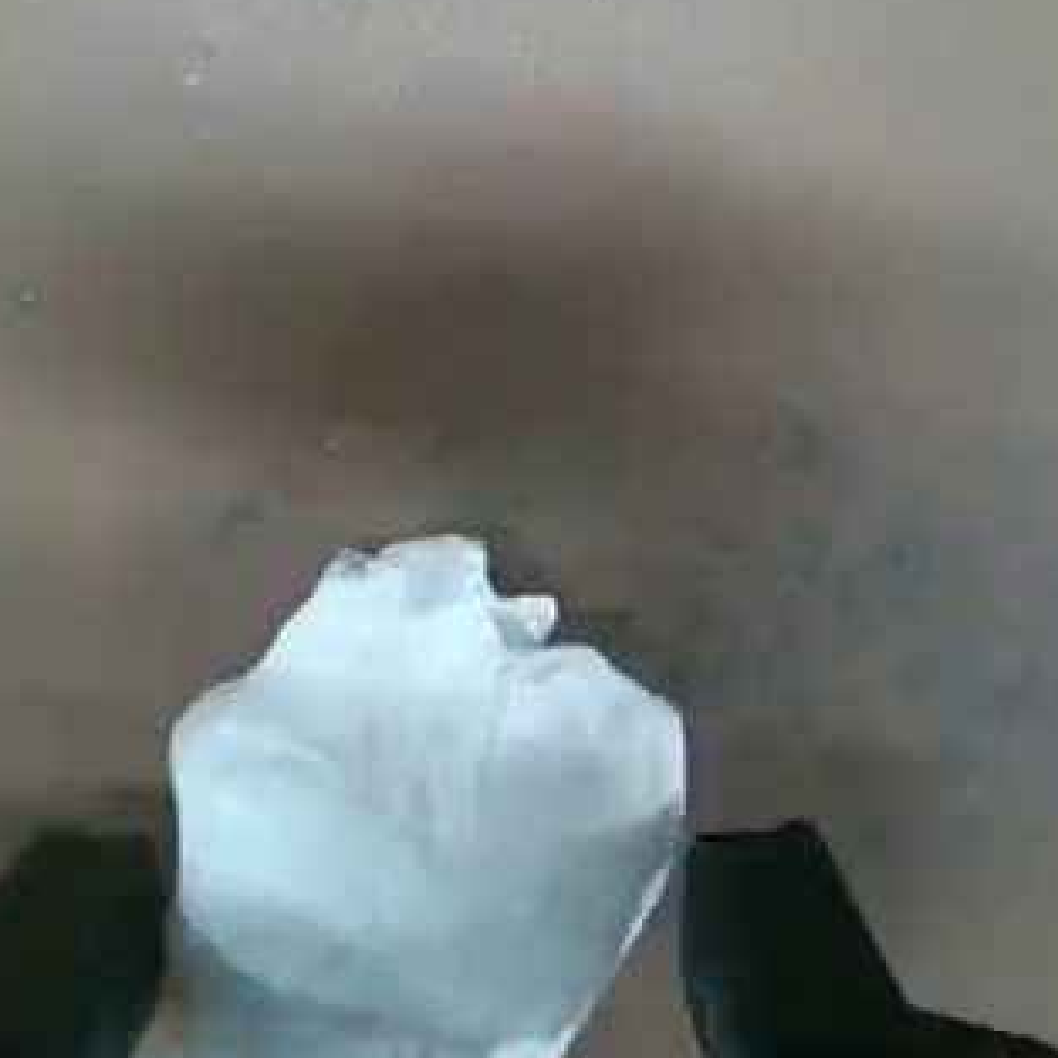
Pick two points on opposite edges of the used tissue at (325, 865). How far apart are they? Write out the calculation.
Real size ≈ 5.2 cm
Opposite edges: (170, 745), (566, 1051)
Size in the image = √((566 - 170)² + (1051 - 745)²) = 500 px
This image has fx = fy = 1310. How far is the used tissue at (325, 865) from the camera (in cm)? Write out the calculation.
Depth = focal length × real size / size in the image = 1310 × 5.2 / 500 = 13.6 cm
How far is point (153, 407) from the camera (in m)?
0.15
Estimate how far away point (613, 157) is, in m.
0.15
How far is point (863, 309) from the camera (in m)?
0.15
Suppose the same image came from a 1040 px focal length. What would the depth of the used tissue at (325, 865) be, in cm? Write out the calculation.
Depth = focal length × real size / size in the image = 1040 × 5.2 / 500 = 10.8 cm
